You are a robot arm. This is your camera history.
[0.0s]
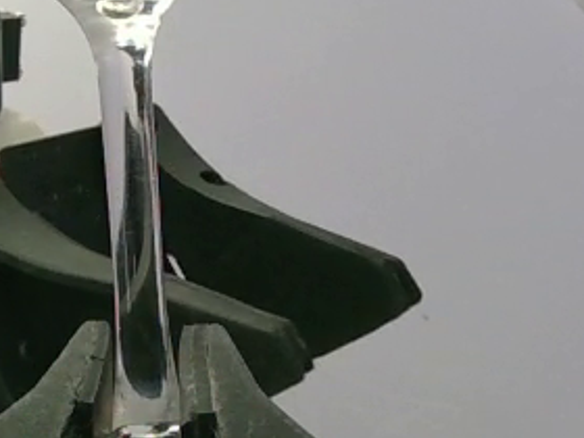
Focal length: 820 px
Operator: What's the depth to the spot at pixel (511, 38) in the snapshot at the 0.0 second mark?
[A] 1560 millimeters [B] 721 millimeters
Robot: B
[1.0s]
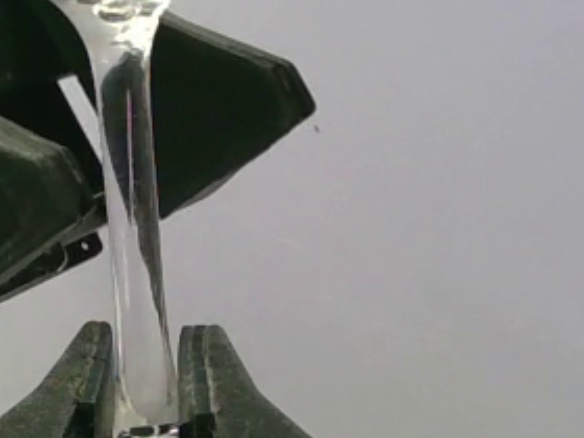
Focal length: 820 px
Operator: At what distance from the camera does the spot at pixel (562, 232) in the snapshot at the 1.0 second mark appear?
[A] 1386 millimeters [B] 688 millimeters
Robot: B
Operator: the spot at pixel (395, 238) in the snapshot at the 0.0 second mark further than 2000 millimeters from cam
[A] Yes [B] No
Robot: B
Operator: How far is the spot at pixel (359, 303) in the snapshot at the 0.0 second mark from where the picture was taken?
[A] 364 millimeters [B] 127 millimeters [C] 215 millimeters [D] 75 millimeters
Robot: C
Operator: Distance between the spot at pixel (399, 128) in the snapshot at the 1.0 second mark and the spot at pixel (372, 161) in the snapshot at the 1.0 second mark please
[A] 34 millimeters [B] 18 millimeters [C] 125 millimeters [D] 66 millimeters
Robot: A
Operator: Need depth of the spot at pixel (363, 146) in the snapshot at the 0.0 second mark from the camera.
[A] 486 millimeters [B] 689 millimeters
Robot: B
